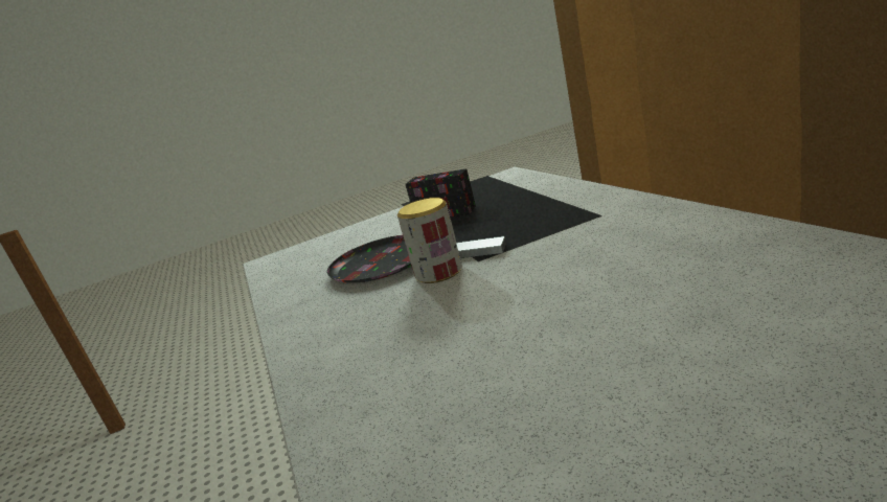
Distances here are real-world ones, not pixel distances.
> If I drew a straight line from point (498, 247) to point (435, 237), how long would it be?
0.115 meters
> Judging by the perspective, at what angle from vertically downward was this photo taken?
70 degrees
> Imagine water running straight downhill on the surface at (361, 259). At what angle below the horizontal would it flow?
1 degree
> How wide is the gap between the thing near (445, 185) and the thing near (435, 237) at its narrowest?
0.224 meters
